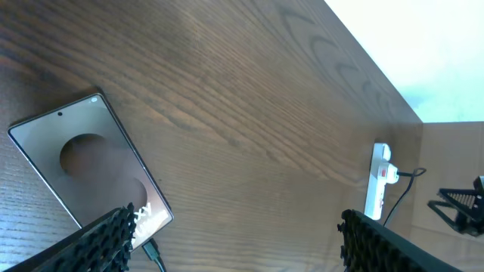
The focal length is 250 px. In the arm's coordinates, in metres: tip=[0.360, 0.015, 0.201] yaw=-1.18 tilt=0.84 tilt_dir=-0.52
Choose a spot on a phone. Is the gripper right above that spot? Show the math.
Phone: at (83, 162)
Where the gripper would land: (109, 171)
Error right in the image: about -0.022 m
Error up in the image: about 0.009 m
Image right, in the arm's axes = (cos(yaw), sin(yaw)) = (cos(-1.18), sin(-1.18)) = (0.381, -0.925)
Image up, in the arm's axes = (-sin(yaw), cos(yaw)) = (0.925, 0.381)
Move = error right * image right + error up * image up = -0.022 * (0.381, -0.925) + 0.009 * (0.925, 0.381) = (0.000, 0.024) m
Goal = tip + move = (0.360, 0.015) + (0.000, 0.024) = (0.360, 0.039) m
Length of the move = sqrt(0.000^2 + 0.024^2) = 0.024 m
Lined up (within 0.02 m)? 0.024 >= 0.02, so no
